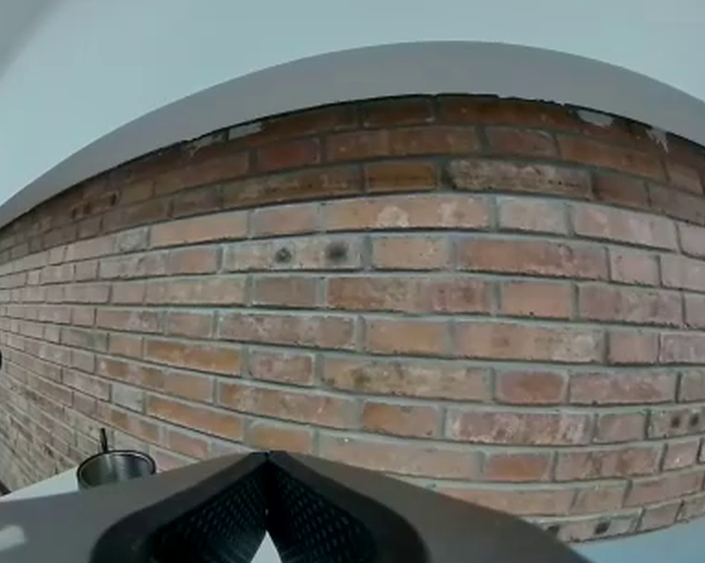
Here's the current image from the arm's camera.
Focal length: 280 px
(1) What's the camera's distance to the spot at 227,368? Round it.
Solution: Depth: 0.40 meters.
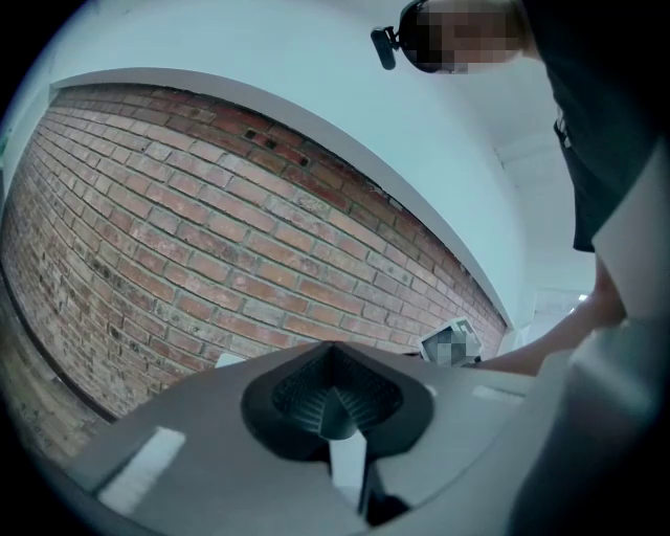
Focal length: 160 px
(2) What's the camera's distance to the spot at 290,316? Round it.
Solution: Depth: 0.44 meters.
